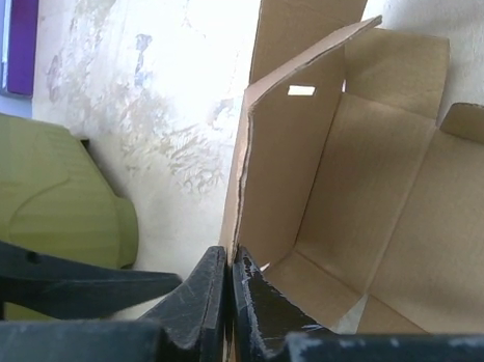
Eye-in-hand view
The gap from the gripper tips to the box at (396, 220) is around 4.6 in.
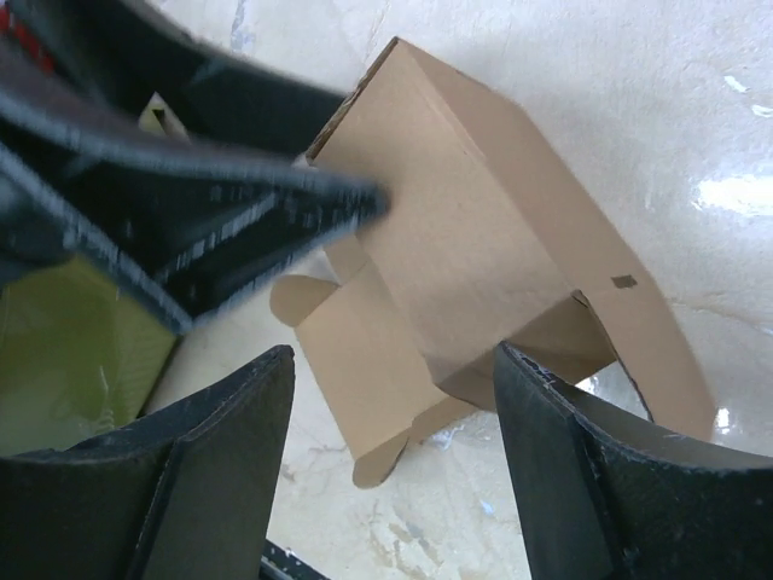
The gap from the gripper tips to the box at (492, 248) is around 1.8 in.
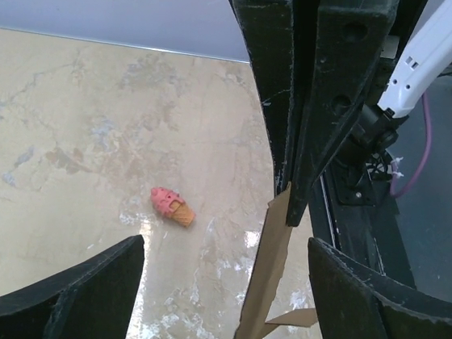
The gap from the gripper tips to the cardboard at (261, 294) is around 1.7 in.
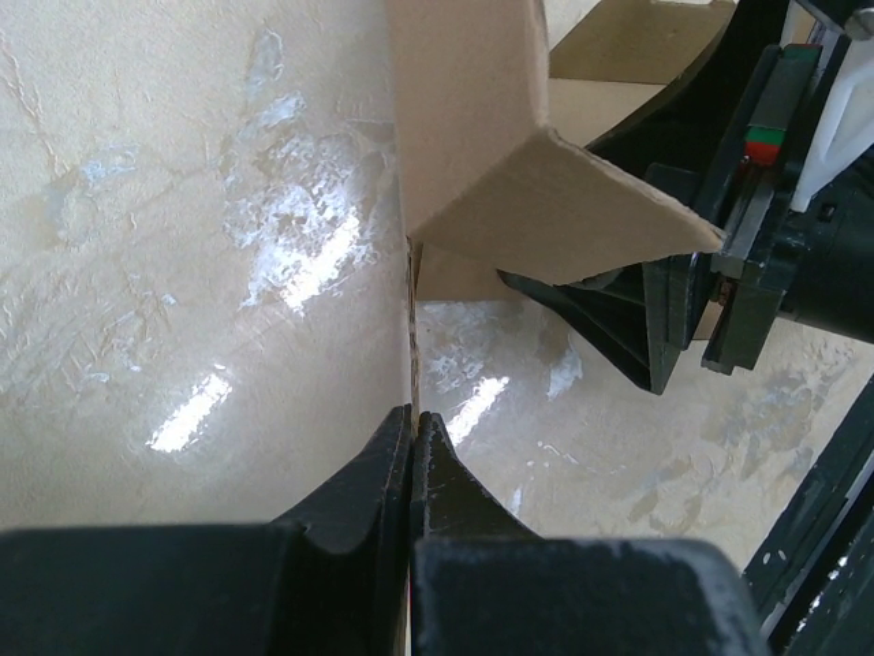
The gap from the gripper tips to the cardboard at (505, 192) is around 3.0 in.
